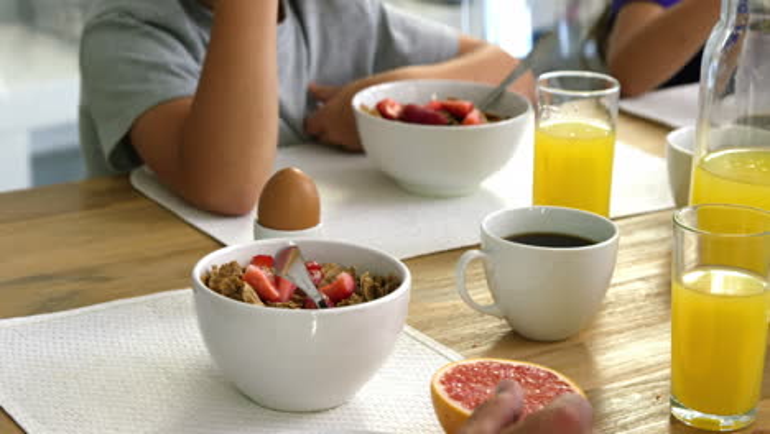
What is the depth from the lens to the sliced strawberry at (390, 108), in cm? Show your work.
Opposite edges: (376, 104), (401, 113)
Real size across the view ≈ 2.3 cm
Apparent size = √((401 − 376)² + (113 − 104)²) = 27 px
Focal length ≈ 1910 px
Depth = focal length × real size / apparent size = 1910 × 2.3 / 27 = 162.7 cm
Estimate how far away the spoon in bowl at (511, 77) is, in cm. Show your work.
Opposite edges: (552, 34), (480, 110)
Real size across the view ≈ 9.1 cm
Apparent size = √((552 − 480)² + (110 − 34)²) = 105 px
Depth = focal length × real size / apparent size = 1910 × 9.1 / 105 = 165.5 cm
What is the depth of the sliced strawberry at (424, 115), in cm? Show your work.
Opposite edges: (400, 113), (449, 120)
Real size across the view ≈ 4.1 cm
Apparent size = √((449 − 400)² + (120 − 113)²) = 49 px
Depth = focal length × real size / apparent size = 1910 × 4.1 / 49 = 159.8 cm
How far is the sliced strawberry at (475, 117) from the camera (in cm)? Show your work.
Opposite edges: (461, 121), (487, 121)
Real size across the view ≈ 2.2 cm
Apparent size = 487 − 461 = 26 px
Depth = focal length × real size / apparent size = 1910 × 2.2 / 26 = 161.6 cm
